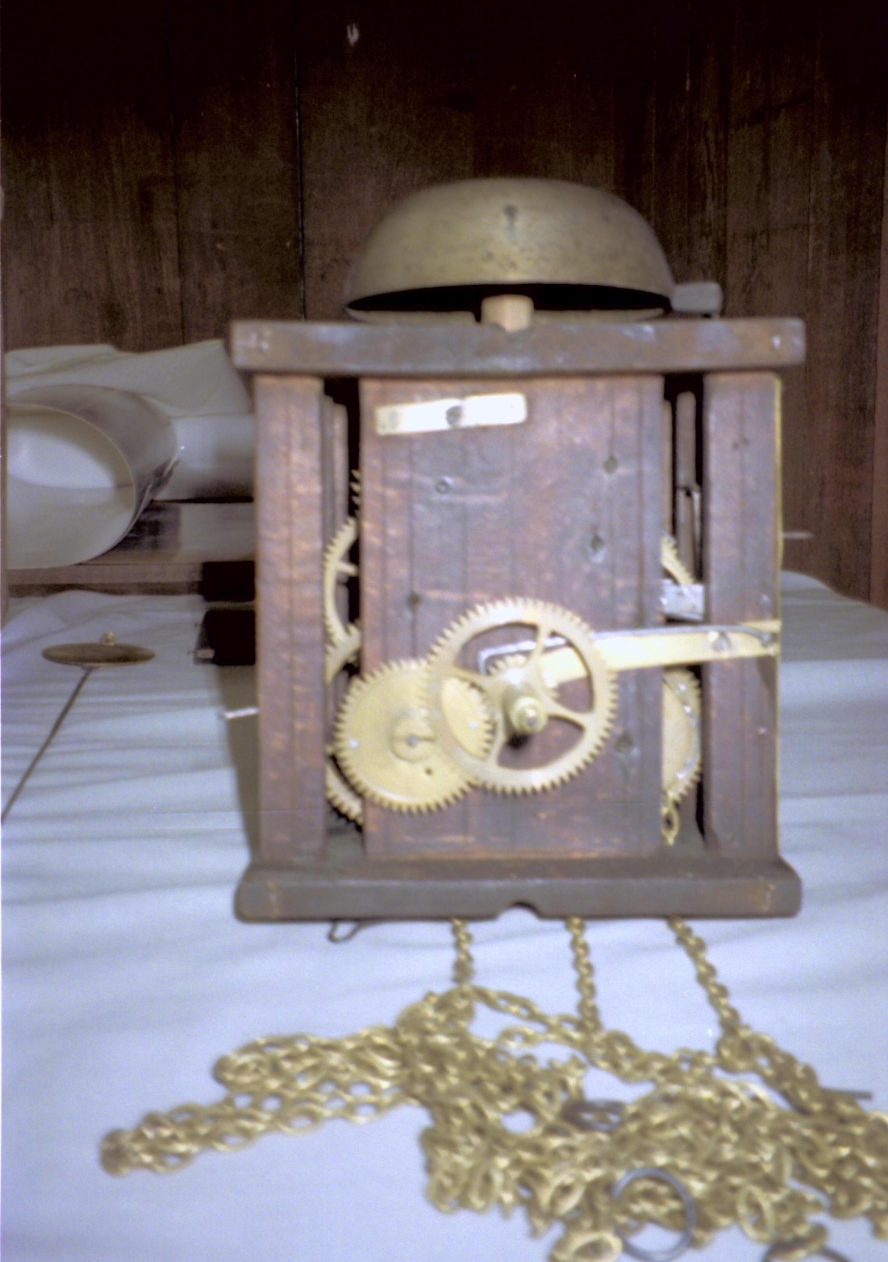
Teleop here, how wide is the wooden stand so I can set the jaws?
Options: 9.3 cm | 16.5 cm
16.5 cm
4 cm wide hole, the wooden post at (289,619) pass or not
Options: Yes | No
Yes
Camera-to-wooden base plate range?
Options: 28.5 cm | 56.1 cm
56.1 cm
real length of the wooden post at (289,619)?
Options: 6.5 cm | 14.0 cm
14.0 cm
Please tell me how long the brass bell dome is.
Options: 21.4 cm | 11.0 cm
11.0 cm
